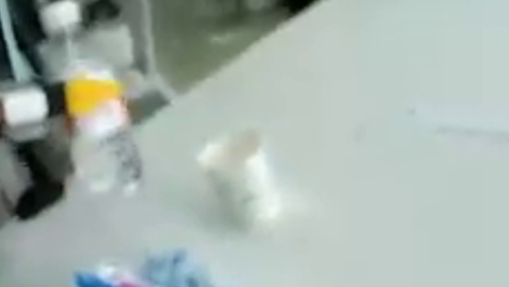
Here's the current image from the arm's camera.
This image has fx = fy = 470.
> If the photo were rotated a quarter turn clockwise, would the white cap at (61,14) end up nearer the bottom or top?
top
> If a scanner moves across this frame right to left, which of the white cap at (61,14) or the cup gets scanned earlier?
the cup
> If a push sent the cup sliding toward the bottle at (101,130), which direction would it head from the camera's viewpoint, right or left?
left
> If you push the bottle at (101,130) toward the centre of the photo, on which side of it are you, right or left?
left
